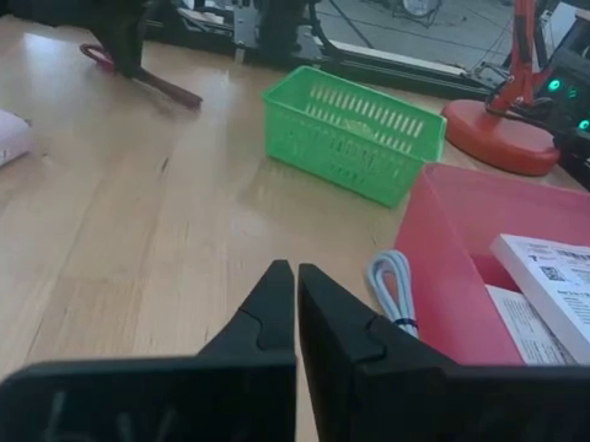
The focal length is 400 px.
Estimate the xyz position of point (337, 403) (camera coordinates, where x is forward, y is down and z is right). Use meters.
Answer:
(0.072, 0.033, 0.008)

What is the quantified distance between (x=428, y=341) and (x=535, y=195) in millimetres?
148

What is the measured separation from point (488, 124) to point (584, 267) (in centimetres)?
25.3

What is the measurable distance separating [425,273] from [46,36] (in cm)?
49.1

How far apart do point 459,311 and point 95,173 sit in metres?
0.26

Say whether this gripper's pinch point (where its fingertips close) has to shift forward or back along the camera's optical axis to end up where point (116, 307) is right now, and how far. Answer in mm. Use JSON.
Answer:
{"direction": "forward", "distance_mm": 95}

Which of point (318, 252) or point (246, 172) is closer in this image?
point (318, 252)

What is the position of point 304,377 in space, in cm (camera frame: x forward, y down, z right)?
(20.9, 8.2, 0.4)

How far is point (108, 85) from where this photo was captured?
15.44 inches

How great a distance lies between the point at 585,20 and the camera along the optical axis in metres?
3.41

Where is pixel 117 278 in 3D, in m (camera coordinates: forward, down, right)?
(0.220, 0.032, -0.101)

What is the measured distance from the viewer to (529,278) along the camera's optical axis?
276 millimetres

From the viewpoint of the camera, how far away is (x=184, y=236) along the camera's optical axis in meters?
0.26

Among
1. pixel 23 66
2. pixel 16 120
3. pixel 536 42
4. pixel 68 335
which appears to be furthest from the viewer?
pixel 536 42

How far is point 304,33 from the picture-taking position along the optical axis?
0.59 meters

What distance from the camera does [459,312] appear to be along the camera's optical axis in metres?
0.21

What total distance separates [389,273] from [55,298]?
0.653 feet

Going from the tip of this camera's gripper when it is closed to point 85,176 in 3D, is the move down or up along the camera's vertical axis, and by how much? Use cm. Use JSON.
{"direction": "up", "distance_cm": 5.1}

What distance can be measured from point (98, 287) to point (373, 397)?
19.4 centimetres

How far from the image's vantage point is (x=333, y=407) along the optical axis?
7.4cm

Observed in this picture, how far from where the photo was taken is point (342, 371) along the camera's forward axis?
2.73 inches

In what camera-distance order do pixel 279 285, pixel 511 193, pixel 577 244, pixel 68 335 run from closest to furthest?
pixel 279 285 → pixel 68 335 → pixel 511 193 → pixel 577 244

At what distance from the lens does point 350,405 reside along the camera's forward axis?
66 mm

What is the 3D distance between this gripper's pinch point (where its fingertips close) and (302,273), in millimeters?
12

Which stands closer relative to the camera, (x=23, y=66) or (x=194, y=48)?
(x=23, y=66)

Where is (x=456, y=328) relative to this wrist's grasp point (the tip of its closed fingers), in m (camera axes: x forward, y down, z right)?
(0.104, 0.038, 0.081)
